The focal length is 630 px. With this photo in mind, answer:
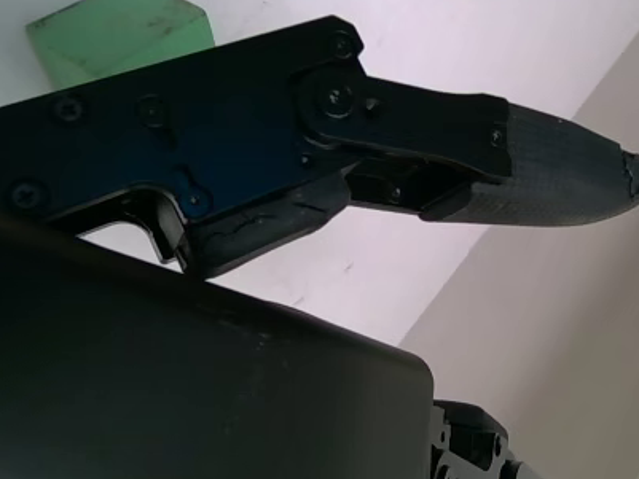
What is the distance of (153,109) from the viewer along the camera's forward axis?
0.082 meters

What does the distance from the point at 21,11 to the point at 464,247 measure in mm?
520

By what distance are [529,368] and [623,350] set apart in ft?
0.459

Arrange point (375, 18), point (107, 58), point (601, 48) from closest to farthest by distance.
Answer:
point (107, 58) < point (375, 18) < point (601, 48)

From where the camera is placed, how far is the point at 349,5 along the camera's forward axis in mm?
350

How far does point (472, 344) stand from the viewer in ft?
2.401

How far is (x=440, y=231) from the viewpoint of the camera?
1.961 ft

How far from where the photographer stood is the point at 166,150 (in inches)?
3.25

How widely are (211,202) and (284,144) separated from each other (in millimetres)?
13

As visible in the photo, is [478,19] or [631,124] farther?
[631,124]

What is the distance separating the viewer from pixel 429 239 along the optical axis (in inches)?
23.17

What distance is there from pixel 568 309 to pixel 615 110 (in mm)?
280

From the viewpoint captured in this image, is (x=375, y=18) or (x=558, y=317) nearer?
(x=375, y=18)

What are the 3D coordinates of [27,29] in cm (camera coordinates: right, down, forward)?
(-10.5, -7.6, 23.3)

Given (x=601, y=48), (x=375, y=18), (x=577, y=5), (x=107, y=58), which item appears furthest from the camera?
(x=601, y=48)

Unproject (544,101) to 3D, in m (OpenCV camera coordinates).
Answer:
(0.246, -0.152, 0.660)

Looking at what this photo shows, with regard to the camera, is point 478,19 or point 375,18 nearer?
point 375,18

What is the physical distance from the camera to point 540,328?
772 millimetres

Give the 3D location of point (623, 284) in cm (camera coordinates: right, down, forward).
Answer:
(40.6, 6.0, 80.5)

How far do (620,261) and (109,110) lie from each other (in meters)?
0.841

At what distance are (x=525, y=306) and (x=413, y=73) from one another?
0.417 m

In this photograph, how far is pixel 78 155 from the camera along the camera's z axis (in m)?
0.079

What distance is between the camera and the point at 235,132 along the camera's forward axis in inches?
3.39
